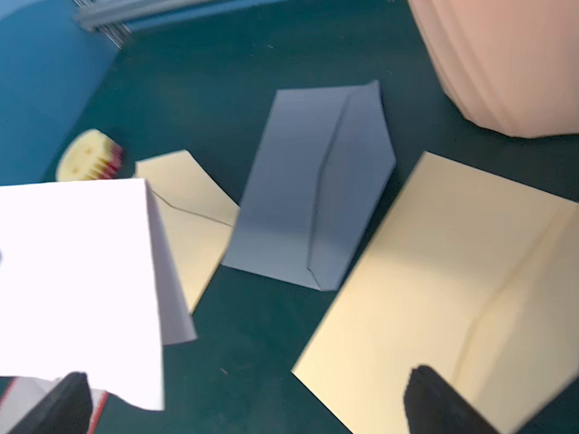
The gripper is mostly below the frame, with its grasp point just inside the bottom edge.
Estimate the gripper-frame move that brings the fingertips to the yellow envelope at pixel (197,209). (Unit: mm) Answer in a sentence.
You'd move 50 millimeters left, 138 millimeters down and 334 millimeters forward.

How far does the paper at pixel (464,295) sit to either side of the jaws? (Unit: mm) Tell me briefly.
Should be 171 millimeters right.

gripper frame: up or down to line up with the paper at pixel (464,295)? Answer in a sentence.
In gripper coordinates, the vertical direction toward the paper at pixel (464,295) is down.

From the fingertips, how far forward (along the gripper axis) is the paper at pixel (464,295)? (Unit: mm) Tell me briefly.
Still 151 millimeters.

